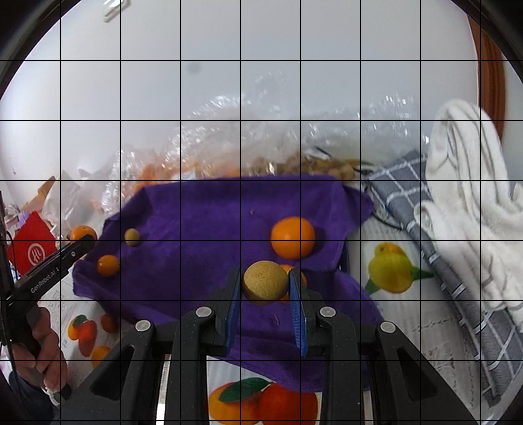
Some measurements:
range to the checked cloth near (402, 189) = 19.7 centimeters
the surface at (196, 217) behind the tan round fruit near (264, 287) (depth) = 17.3 centimeters
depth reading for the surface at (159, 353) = 6.1 centimeters
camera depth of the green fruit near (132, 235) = 24.4 centimeters
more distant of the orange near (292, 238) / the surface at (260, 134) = the surface at (260, 134)
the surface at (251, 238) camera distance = 22.7 centimeters
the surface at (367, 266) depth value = 17.9 centimeters
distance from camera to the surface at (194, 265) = 21.1 centimeters
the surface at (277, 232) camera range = 18.8 centimeters
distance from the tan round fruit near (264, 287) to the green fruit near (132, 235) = 23.9 centimeters
